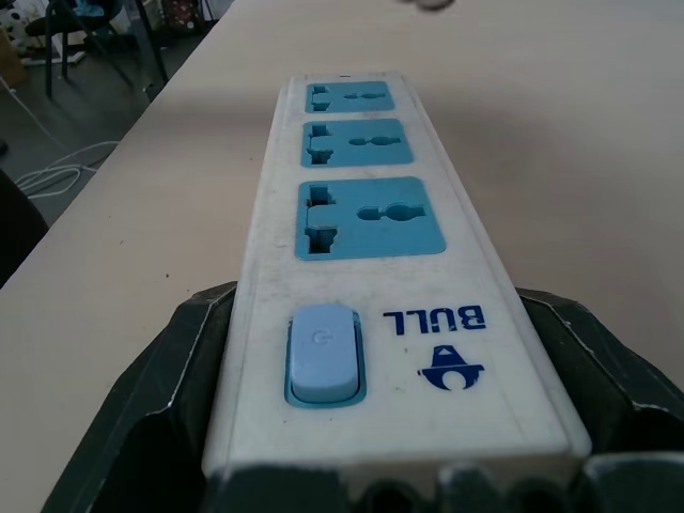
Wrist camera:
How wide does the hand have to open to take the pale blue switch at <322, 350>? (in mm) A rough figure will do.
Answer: That'd be about 10 mm.
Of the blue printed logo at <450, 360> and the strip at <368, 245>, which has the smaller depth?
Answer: Looks like the blue printed logo.
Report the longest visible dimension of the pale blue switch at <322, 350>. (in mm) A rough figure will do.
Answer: Looks like 16 mm.
